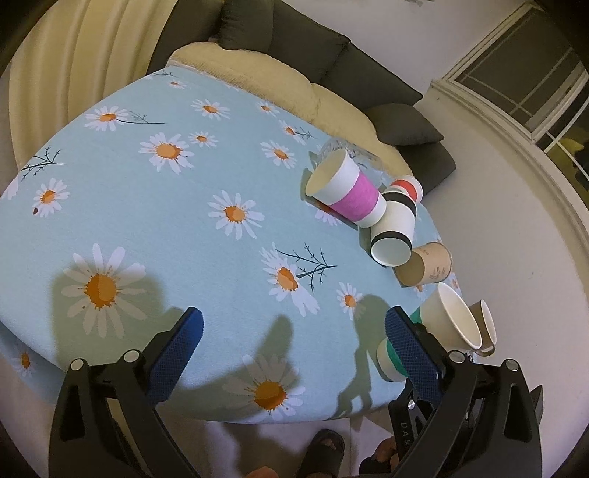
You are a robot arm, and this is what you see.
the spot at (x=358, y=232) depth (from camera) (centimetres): 30.5
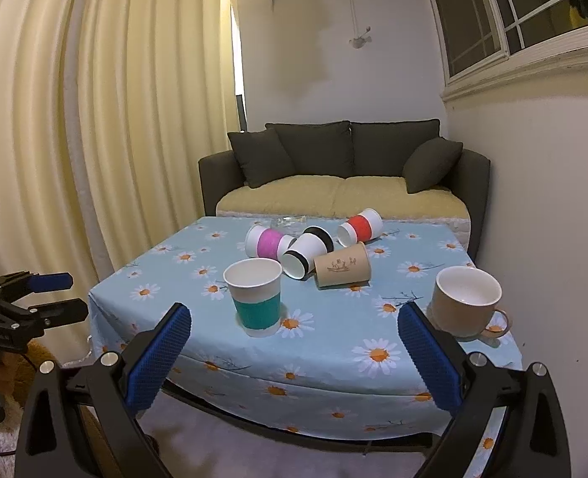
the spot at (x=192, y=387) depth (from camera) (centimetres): 43.3
